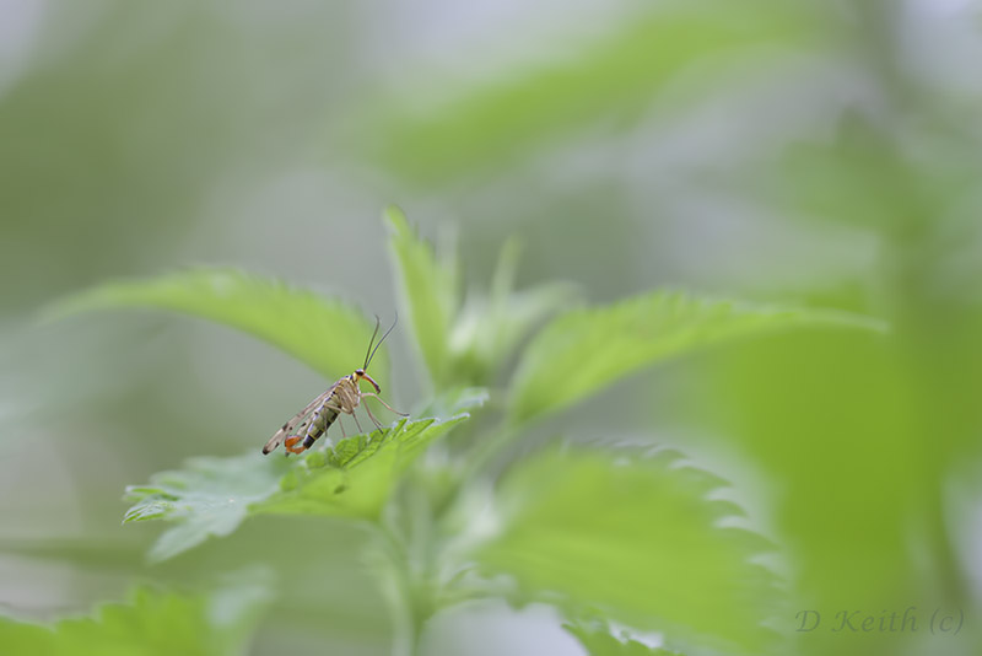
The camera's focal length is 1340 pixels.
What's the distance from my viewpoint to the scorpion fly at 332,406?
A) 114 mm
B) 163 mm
B) 163 mm
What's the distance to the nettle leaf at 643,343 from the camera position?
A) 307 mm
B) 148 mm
B) 148 mm
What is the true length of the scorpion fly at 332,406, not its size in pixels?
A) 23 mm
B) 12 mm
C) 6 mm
A) 23 mm
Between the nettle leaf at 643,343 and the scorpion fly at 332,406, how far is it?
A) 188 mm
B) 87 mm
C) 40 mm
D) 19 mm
C) 40 mm
